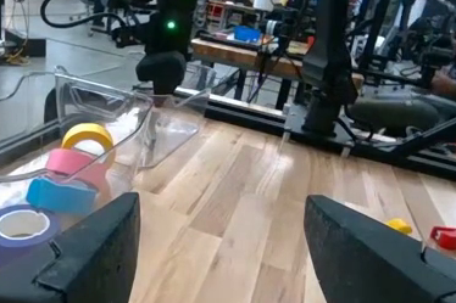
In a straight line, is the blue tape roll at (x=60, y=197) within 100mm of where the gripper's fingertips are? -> no
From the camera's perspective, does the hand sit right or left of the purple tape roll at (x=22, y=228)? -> right
